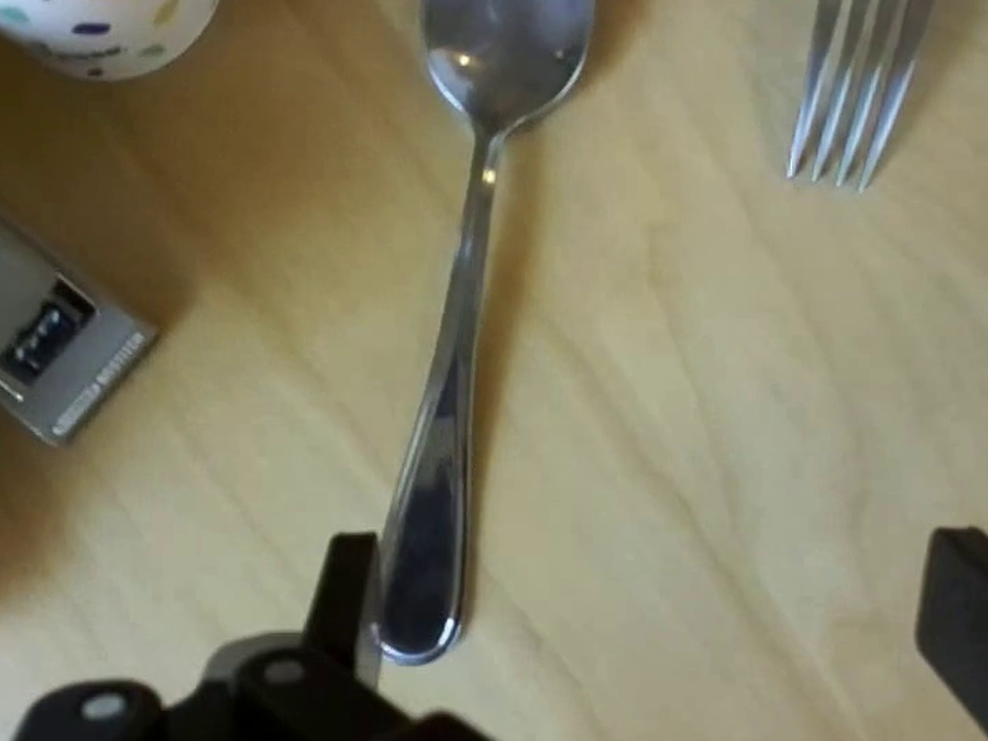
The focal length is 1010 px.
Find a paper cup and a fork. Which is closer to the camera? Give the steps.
Paper cup: at (102, 2), depth ≈ 20.8 cm
Fork: at (893, 46), depth ≈ 24.4 cm
Compare the depths: 20.8 < 24.4
Closer to the camera: paper cup
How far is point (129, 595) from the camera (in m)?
0.243
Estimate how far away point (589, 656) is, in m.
0.241
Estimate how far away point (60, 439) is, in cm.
23.8
